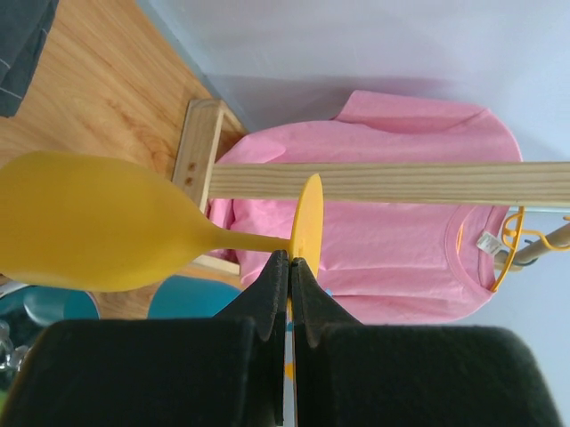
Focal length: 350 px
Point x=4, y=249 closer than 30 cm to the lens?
yes

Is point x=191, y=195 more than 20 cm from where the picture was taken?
yes

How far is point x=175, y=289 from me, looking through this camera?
34.8 cm

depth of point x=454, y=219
58.0 cm

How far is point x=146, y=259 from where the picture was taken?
17.3 cm

